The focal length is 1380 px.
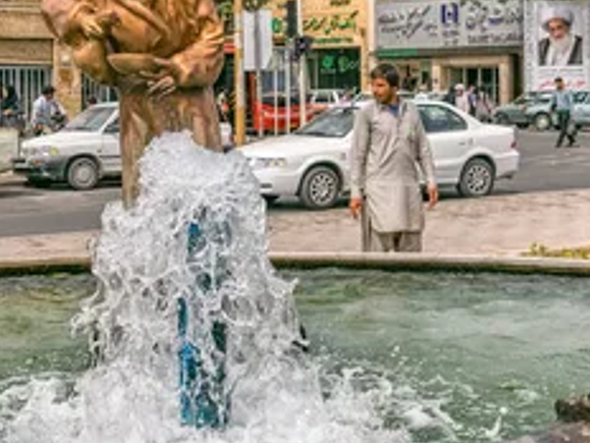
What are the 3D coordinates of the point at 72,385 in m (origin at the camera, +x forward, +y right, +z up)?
(5.82, -0.94, -0.69)

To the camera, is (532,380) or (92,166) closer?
(532,380)

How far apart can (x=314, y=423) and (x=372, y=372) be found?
100 cm

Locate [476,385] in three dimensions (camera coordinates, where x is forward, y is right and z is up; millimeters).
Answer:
(5775, 745, -673)

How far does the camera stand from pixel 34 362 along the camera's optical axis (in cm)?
633

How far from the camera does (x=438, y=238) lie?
43.9 feet

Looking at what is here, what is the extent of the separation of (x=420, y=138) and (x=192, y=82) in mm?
3823

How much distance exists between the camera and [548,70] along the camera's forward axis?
45.2m

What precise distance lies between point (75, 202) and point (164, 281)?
14757mm

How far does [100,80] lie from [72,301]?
2.18m

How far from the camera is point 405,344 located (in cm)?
664

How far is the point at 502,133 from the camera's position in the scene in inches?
771

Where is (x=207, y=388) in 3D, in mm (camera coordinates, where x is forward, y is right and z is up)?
(4950, -314, -594)

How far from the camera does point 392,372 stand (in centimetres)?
602

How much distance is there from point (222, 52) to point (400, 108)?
12.0ft

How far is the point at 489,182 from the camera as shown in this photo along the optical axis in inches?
756

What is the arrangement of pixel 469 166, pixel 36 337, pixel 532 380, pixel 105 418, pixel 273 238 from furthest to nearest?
pixel 469 166 > pixel 273 238 > pixel 36 337 > pixel 532 380 > pixel 105 418

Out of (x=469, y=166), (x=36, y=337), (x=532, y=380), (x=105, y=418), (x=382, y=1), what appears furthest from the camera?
(x=382, y=1)

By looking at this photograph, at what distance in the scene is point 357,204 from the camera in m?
9.50

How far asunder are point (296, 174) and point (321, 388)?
11.9m

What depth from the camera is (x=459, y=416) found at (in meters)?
5.27

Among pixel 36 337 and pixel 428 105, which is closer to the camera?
pixel 36 337

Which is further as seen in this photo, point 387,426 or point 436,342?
point 436,342
